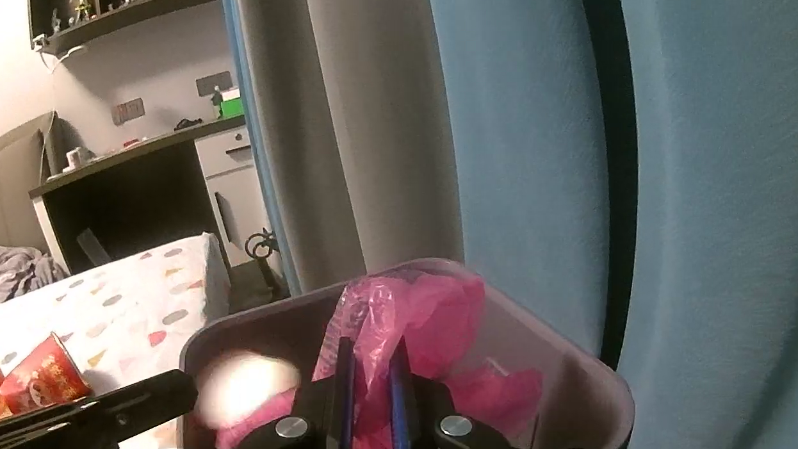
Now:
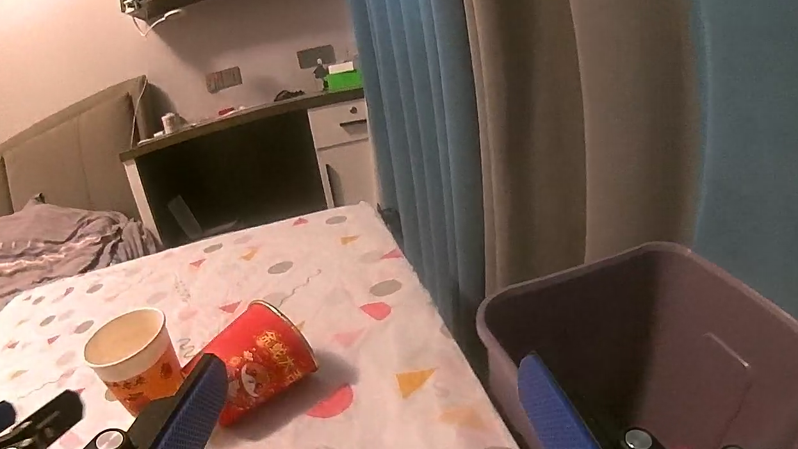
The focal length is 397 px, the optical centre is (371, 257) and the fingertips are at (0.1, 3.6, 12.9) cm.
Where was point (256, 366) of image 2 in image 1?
[40, 383]
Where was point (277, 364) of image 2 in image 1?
[54, 381]
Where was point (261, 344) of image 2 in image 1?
[44, 366]
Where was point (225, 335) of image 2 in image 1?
[28, 359]
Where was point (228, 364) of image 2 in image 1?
[23, 381]
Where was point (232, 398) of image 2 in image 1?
[24, 407]
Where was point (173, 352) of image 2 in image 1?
out of view
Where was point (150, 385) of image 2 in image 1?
out of view
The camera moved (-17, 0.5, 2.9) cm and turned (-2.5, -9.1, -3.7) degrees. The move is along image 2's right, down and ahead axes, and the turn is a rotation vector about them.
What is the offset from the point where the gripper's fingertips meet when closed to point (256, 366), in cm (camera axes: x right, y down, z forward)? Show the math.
In image 1: (40, 383)
Lens distortion: too large to triangulate
Depth by eye ≈ 25.6 cm
Right of the camera ≈ -7.9 cm
Down from the camera ≈ 7.5 cm
From the fingertips = (right, down, depth) - fingertips = (-7.9, 7.5, 25.6) - (0.1, 3.6, 12.9) = (-8.0, 3.9, 12.7) cm
Between the fingers? no
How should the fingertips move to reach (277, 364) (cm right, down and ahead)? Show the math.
In image 1: (54, 381)
Lens distortion: too large to triangulate
Depth by eye ≈ 26.3 cm
Right of the camera ≈ -6.5 cm
Down from the camera ≈ 7.4 cm
From the fingertips = (right, down, depth) - fingertips = (-6.5, 7.4, 26.3) - (0.1, 3.6, 12.9) = (-6.6, 3.8, 13.4) cm
Between the fingers? no
